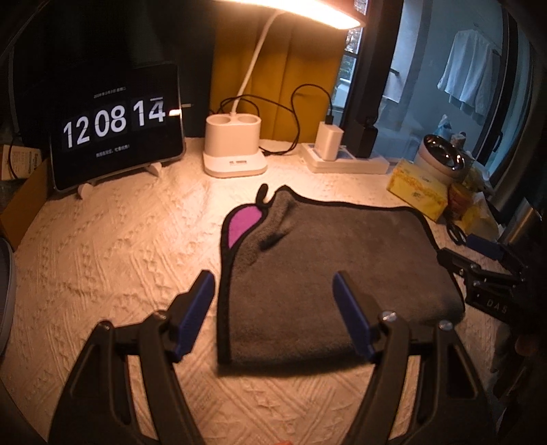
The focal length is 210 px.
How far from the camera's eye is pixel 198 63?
0.917ft

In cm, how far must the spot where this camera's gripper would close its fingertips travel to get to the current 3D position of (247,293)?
5.4

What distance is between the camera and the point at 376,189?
35.2 cm

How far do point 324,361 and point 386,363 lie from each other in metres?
0.120

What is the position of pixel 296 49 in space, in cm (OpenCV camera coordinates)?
(4.3, -29.2, 26.7)

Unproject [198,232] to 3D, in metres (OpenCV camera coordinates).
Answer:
(-0.082, 0.013, 0.226)

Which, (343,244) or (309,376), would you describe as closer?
(309,376)

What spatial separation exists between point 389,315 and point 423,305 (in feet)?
0.495

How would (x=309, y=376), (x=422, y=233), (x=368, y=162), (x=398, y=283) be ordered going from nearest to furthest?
(x=309, y=376) < (x=398, y=283) < (x=422, y=233) < (x=368, y=162)

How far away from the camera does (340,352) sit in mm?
137

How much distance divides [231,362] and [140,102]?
1.215 feet

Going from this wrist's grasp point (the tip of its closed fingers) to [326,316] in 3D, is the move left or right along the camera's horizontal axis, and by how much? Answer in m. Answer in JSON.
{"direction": "right", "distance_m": 0.047}

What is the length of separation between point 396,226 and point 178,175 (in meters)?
0.339

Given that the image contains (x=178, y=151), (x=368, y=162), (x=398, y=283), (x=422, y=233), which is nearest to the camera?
(x=398, y=283)

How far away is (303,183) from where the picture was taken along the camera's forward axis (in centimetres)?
32.8

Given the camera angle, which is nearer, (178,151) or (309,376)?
(309,376)

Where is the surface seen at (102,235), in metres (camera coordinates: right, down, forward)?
(-0.209, 0.018, 0.195)

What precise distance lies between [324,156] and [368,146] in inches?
4.12

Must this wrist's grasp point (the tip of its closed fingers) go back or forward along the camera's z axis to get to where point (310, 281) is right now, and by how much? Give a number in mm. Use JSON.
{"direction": "forward", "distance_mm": 61}

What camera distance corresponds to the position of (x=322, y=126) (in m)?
0.330

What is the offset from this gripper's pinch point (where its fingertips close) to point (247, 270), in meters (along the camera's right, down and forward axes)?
(-0.022, 0.012, 0.060)

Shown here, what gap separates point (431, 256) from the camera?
0.230 m

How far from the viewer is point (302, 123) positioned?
382 mm

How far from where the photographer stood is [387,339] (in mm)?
61

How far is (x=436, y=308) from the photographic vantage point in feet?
0.524

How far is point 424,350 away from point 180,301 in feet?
0.360

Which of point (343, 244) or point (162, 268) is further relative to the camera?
point (343, 244)
